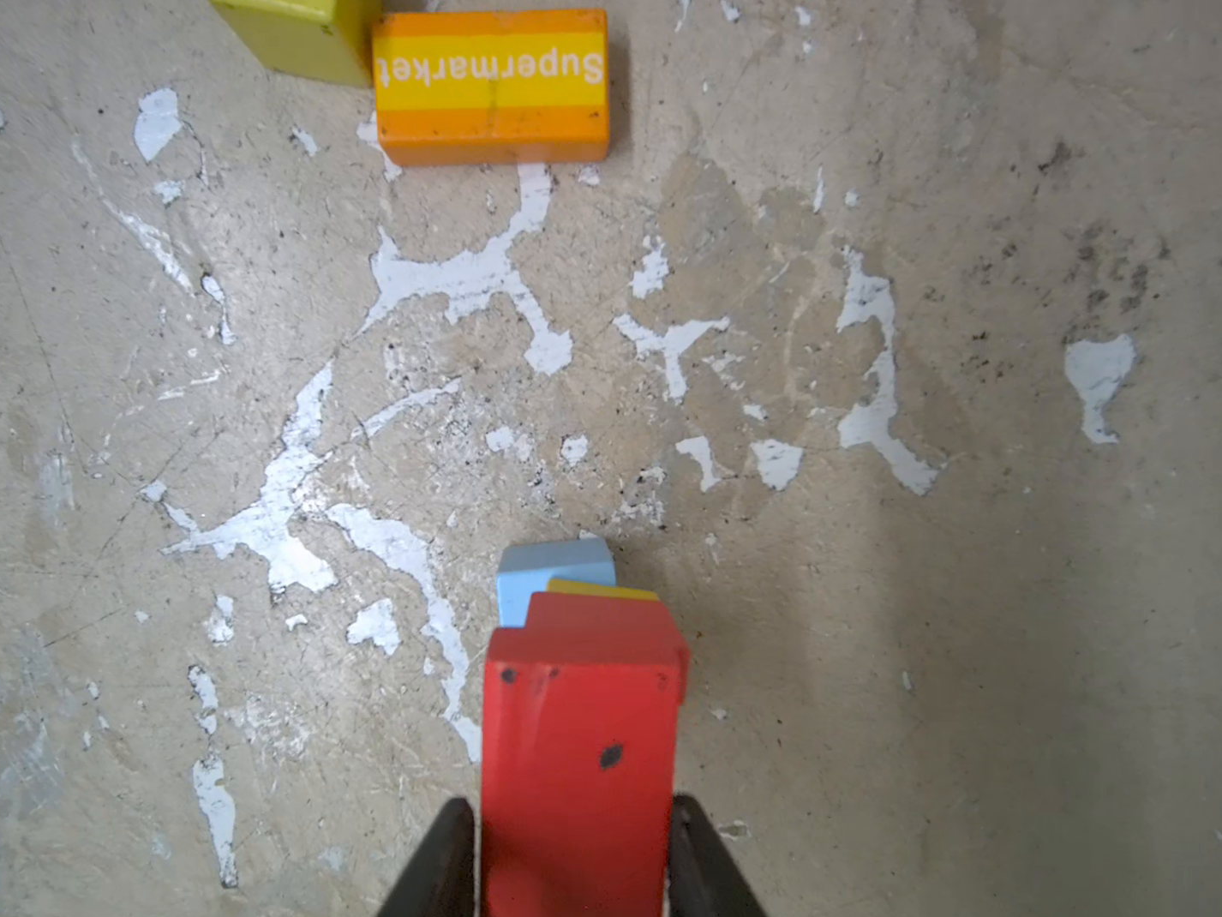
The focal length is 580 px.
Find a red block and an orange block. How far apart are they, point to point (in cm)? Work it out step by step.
Red block: pixel (582, 676), depth ≈ 8.4 cm
Orange block: pixel (491, 84), depth ≈ 14.4 cm
Difference across the image ≈ 12.3 cm
Depth difference = 14.4 - 8.4 = 6.0 cm
Straight-line distance = sqrt(difference across the image^2 + depth difference^2) = sqrt(12.3^2 + 6.0^2) = 13.7 cm
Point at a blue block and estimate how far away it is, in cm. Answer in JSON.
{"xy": [577, 559], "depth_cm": 14.9}
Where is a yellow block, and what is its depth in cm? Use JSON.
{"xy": [302, 33], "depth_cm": 13.5}
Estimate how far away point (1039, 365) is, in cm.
17.0
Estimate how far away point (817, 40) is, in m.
0.157
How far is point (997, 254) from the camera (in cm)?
16.6
